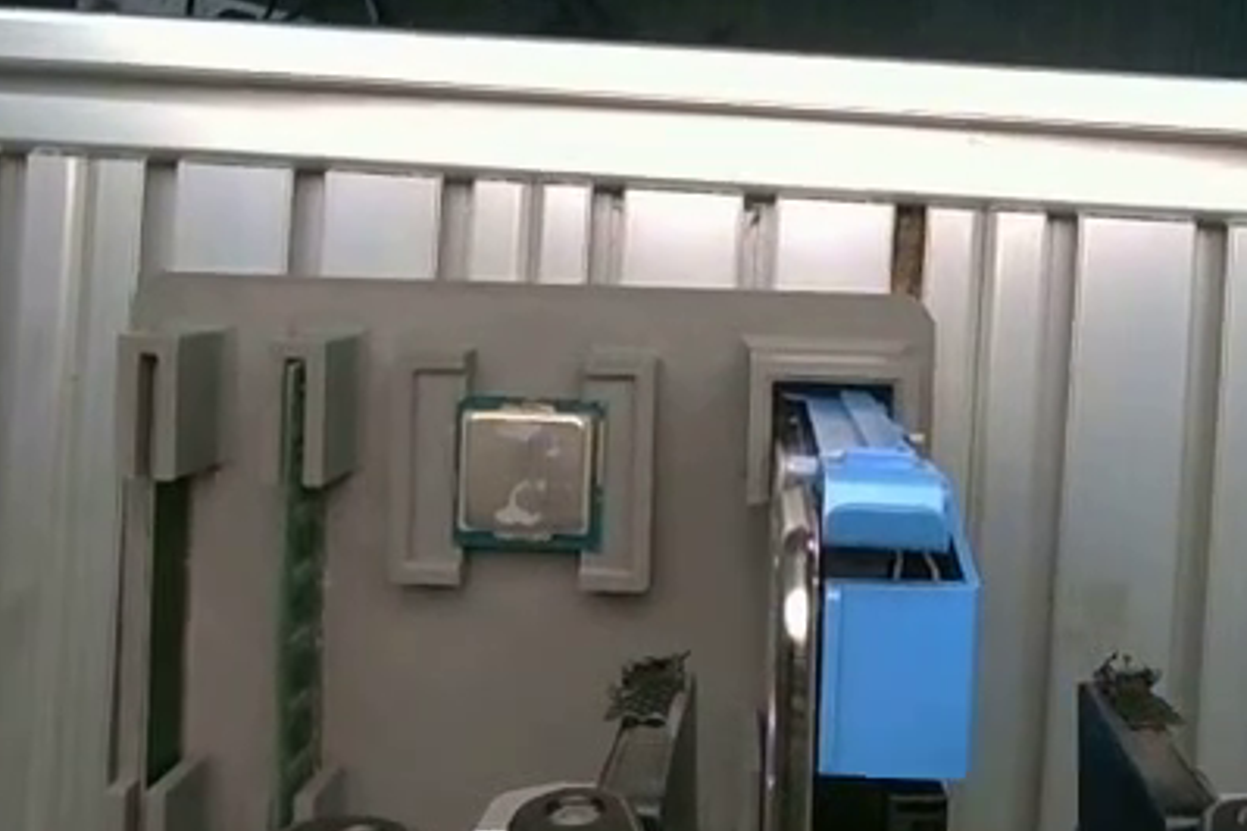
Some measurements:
- Hey, can you tell me if the square silver CPU chip is narrower than 6 cm? True or false?
= True
- the move from the flat grey plastic fixture plate at (701, 363) to the square silver CPU chip at (526, 473) in camera left/right, up/down, forward/back? (in cm)
= 4.2 to the left, 2.6 down, 1.3 back
